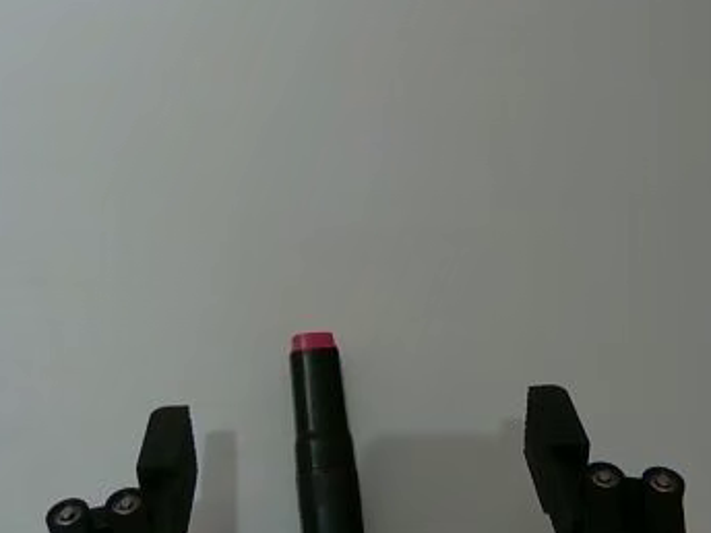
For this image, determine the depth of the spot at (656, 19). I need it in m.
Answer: 0.31m.
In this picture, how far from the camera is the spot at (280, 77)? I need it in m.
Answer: 0.28m.
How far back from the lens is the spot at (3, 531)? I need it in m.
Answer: 0.22m.
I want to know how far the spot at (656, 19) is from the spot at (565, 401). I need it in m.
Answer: 0.21m.
